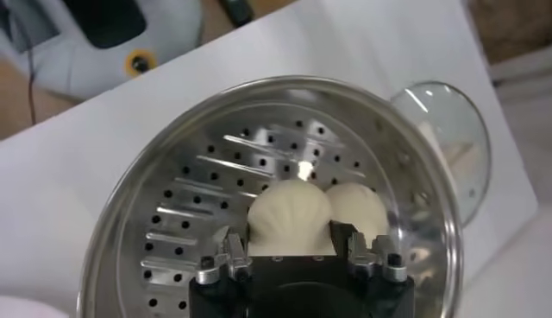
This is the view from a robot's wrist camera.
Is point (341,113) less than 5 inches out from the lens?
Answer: nope
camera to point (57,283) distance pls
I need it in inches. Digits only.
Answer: 13.4
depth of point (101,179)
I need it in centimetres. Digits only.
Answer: 35.5
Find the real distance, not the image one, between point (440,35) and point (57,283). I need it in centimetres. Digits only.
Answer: 72.1
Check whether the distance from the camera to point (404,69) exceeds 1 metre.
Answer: nope
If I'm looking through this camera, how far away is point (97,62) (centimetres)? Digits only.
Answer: 77.9
